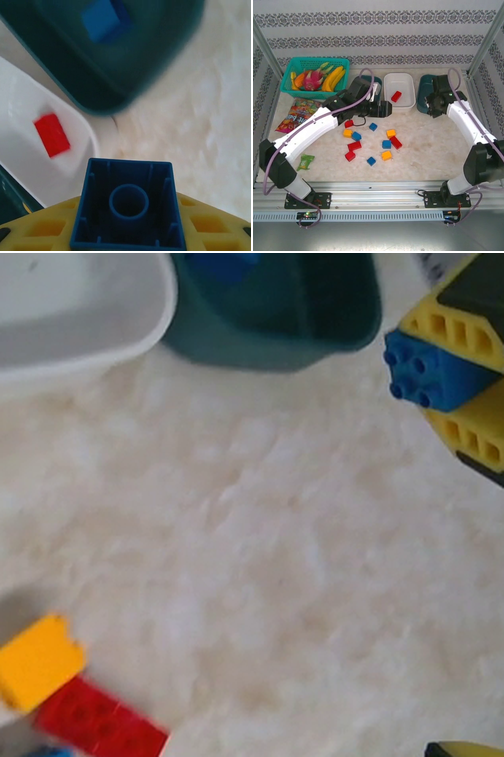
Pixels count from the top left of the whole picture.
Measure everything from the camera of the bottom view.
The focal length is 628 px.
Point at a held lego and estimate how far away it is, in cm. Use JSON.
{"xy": [442, 369], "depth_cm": 24.8}
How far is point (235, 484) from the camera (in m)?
0.414
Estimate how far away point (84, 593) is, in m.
0.349
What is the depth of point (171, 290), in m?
0.333
